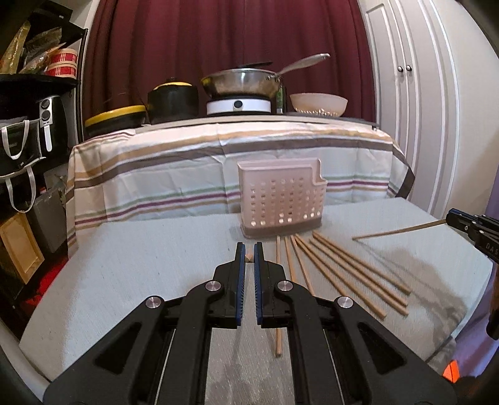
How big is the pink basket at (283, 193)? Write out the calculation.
Real size ≈ 16.1 cm
Edges: (281, 159), (286, 234)
Size in the image = √((286 − 281)² + (234 − 159)²) = 75 px
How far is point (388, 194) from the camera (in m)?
0.63
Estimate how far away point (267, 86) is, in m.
0.60
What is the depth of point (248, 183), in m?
0.35
